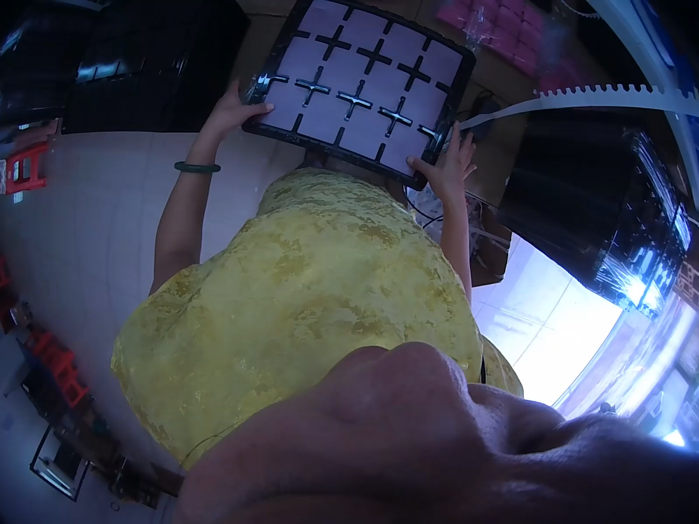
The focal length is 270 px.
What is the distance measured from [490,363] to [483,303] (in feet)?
5.05

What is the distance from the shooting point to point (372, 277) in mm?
250

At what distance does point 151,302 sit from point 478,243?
1.33m

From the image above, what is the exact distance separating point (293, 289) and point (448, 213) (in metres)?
0.33

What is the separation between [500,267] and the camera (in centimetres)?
104.9

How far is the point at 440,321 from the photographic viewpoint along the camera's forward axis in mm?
240

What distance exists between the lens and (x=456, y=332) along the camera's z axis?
239 millimetres

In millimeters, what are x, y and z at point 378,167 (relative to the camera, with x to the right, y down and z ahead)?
(55, -179, 486)

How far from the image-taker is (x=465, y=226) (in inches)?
17.21

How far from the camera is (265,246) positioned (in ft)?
0.77

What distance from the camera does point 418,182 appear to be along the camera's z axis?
0.49 metres

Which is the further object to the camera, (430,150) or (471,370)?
(430,150)

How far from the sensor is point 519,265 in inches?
59.89

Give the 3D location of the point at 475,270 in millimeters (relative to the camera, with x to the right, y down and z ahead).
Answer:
(598, 34, 1178)

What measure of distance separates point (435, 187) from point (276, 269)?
335 millimetres

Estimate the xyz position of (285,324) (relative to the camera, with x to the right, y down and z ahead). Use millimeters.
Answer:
(-49, 48, 198)

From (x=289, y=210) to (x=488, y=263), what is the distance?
3.631ft

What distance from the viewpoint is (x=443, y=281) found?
0.885 ft

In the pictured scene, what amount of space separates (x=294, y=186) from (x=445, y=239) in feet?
0.93
